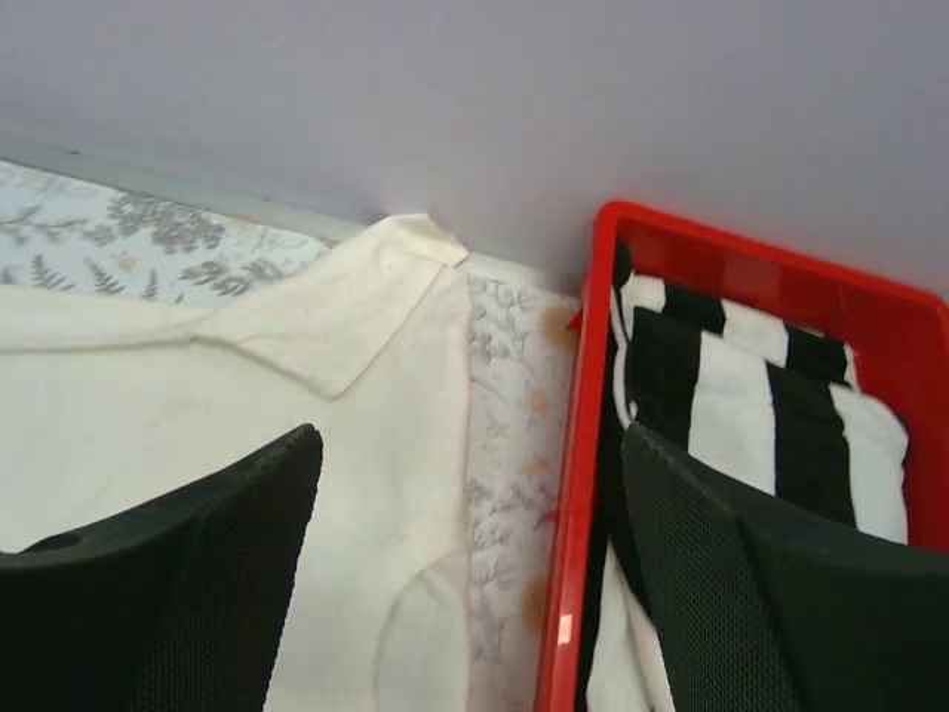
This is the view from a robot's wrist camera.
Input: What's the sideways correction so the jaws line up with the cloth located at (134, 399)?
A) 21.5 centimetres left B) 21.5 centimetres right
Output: A)
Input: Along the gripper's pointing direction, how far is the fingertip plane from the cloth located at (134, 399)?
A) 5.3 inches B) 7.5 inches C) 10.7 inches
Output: A)
